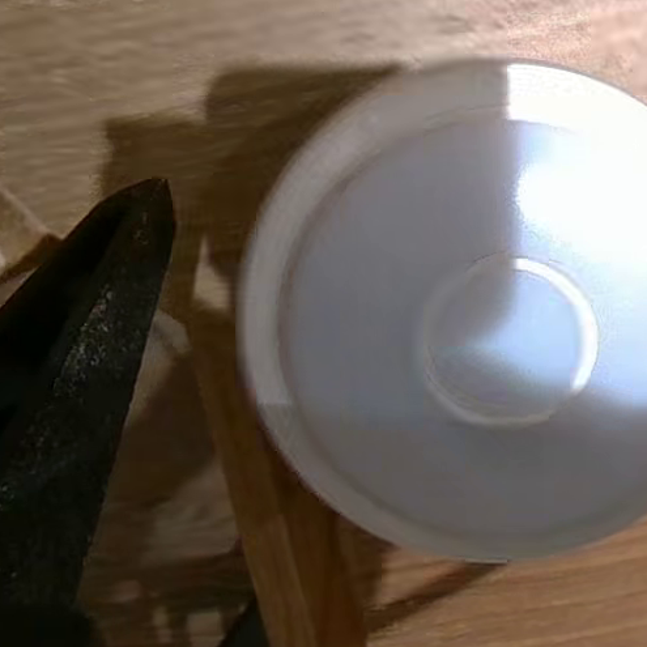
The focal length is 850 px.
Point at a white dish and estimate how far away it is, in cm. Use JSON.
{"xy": [502, 311], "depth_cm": 12.2}
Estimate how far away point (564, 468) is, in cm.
12.2
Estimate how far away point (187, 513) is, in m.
0.82
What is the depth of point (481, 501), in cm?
12.3
